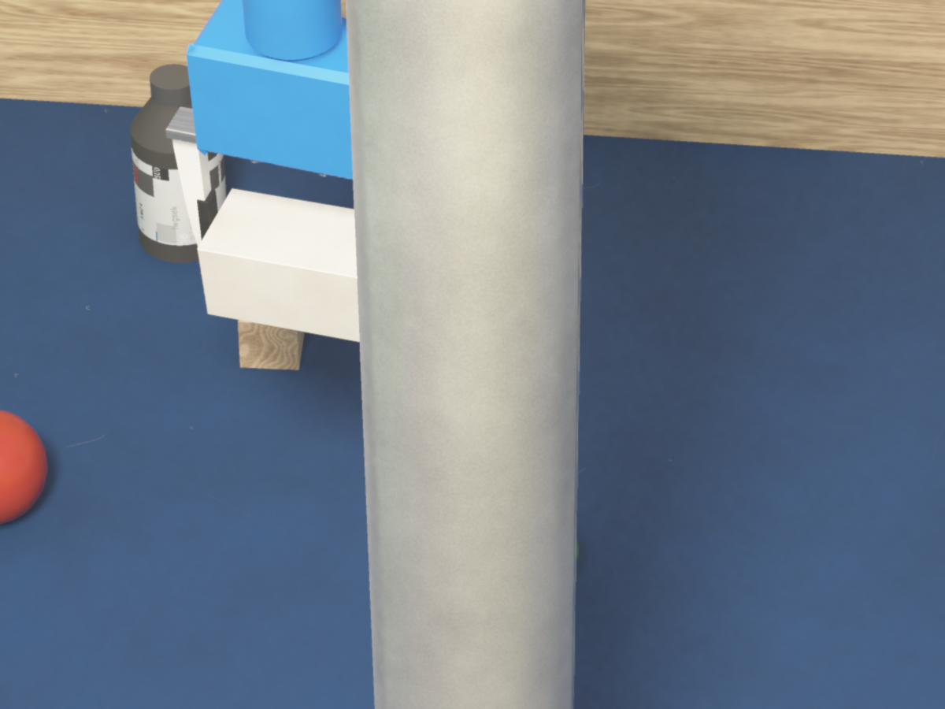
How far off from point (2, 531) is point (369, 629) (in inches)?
9.06

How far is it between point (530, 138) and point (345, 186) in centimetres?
94.1

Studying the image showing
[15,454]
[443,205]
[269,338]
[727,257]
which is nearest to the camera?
[443,205]

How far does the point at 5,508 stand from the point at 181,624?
0.125 meters

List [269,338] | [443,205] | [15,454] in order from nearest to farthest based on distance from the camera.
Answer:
[443,205], [15,454], [269,338]

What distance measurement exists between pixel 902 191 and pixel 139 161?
1.766 feet

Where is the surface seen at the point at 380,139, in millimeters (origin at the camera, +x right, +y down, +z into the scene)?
(-28, -66, 713)

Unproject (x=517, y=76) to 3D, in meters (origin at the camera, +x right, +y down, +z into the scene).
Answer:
(0.013, -0.083, 0.693)

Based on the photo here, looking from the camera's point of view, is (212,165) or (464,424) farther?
(212,165)

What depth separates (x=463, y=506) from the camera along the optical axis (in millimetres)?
770

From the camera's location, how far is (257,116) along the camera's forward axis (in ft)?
3.508

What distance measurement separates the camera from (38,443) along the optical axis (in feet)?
4.458

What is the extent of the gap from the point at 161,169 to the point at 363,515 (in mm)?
288

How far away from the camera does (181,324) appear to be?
4.981 feet

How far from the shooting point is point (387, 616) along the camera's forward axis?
81.4 cm

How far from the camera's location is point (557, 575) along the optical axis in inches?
31.69

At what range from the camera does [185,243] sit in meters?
1.558

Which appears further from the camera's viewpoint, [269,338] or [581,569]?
[269,338]

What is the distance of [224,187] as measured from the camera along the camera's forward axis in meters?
1.562

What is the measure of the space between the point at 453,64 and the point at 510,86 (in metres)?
0.019

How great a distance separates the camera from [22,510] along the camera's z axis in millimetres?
1354

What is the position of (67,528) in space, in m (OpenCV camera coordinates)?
(-0.239, 0.102, 1.373)
